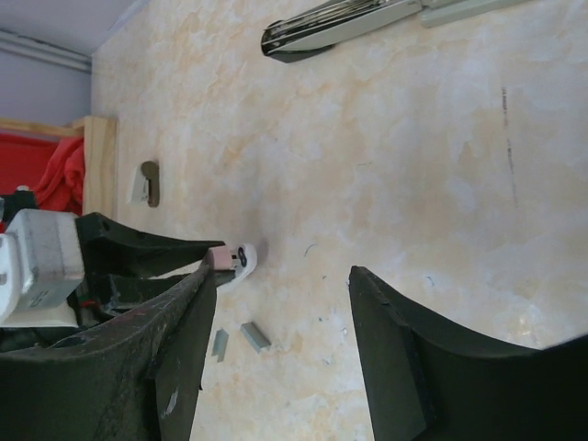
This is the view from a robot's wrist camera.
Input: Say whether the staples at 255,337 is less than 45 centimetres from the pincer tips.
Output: Yes
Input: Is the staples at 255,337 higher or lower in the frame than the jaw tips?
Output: Lower
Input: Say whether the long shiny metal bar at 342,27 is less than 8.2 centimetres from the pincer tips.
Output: No
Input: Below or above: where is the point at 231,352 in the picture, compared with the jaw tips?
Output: Below
